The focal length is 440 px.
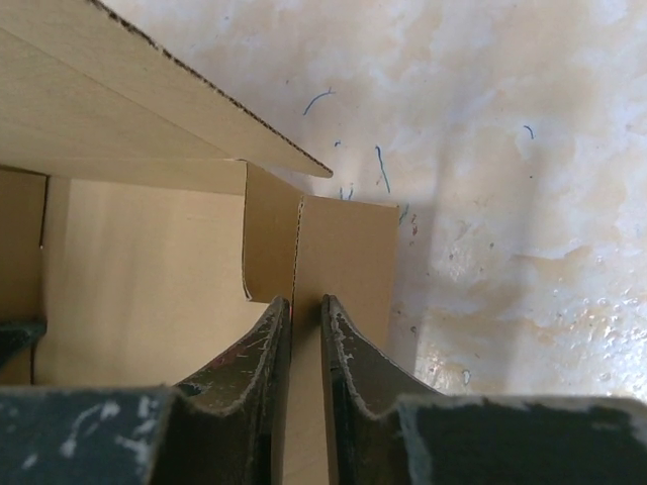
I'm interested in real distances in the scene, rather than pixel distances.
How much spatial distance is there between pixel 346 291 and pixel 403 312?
5.4 cm

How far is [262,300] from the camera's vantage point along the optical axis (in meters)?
0.185

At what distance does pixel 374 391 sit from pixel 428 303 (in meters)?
0.134

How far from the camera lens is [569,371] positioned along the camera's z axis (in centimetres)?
17.4

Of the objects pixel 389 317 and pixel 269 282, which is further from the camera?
pixel 389 317

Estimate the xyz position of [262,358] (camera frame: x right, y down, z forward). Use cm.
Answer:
(-1.3, 2.4, 9.1)

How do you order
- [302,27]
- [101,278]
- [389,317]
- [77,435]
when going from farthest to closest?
[101,278]
[302,27]
[389,317]
[77,435]

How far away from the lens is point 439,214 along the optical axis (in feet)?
0.660

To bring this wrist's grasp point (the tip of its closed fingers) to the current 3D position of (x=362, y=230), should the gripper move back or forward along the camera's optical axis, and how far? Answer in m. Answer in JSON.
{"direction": "forward", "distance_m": 0.023}

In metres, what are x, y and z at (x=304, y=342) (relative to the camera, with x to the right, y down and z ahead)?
(-0.006, 0.033, 0.147)

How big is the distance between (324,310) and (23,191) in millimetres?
316

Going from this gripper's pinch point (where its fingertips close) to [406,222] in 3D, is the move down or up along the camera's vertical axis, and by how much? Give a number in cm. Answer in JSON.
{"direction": "up", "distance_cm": 3.1}

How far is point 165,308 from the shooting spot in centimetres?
28.2

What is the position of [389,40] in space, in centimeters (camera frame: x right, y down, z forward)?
(3.2, -9.9, 21.5)

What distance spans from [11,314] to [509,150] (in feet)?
1.206

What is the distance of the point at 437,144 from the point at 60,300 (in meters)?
0.308

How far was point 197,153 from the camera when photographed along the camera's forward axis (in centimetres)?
17.9

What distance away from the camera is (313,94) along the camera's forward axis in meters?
0.235

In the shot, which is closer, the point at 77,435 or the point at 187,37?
the point at 77,435

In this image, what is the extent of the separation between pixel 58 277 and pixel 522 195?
1.103 feet

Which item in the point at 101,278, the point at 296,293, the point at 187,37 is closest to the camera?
the point at 296,293

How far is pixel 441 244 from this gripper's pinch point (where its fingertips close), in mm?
81

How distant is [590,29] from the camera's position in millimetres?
174

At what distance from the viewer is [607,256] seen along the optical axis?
16.9cm

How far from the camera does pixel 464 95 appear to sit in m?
0.197

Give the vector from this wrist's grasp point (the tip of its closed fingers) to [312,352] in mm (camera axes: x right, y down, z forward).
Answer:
(2, 17, 3)

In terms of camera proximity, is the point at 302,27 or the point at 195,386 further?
the point at 302,27
